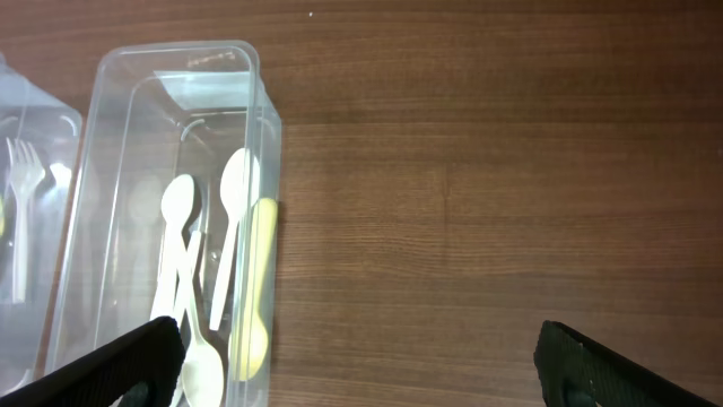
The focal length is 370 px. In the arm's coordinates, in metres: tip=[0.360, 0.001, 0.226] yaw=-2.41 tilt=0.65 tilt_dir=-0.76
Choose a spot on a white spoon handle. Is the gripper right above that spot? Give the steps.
White spoon handle: pixel (221, 271)
Where the gripper would land: (374, 301)
Offset right in the picture ~ -0.142 m
Offset up in the picture ~ 0.024 m
Picture right, in the arm's axes = (cos(yaw), sin(yaw)) = (cos(-2.41), sin(-2.41)) = (-0.744, -0.668)
Picture up, in the arm's axes = (-sin(yaw), cos(yaw)) = (0.668, -0.744)
Move = offset right * picture right + offset up * picture up = -0.142 * (-0.744, -0.668) + 0.024 * (0.668, -0.744) = (0.122, 0.077) m
Target = tip + move = (0.360, 0.001) + (0.122, 0.077) = (0.482, 0.078) m
Length of the move = sqrt(0.122**2 + 0.077**2) = 0.144 m
Lined up (within 0.02 m)? 0.144 >= 0.02, so no
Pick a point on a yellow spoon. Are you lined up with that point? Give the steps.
Yellow spoon: pixel (246, 357)
Where the gripper would land: (374, 301)
Offset right in the picture ~ -0.104 m
Offset up in the picture ~ -0.045 m
Picture right, in the arm's axes = (cos(yaw), sin(yaw)) = (cos(-2.41), sin(-2.41)) = (-0.744, -0.668)
Picture up, in the arm's axes = (-sin(yaw), cos(yaw)) = (0.668, -0.744)
Move = offset right * picture right + offset up * picture up = -0.104 * (-0.744, -0.668) + (-0.045) * (0.668, -0.744) = (0.047, 0.103) m
Target = tip + move = (0.360, 0.001) + (0.047, 0.103) = (0.407, 0.104) m
Length of the move = sqrt(0.047**2 + 0.103**2) = 0.113 m
Lined up (within 0.02 m)? 0.113 >= 0.02, so no
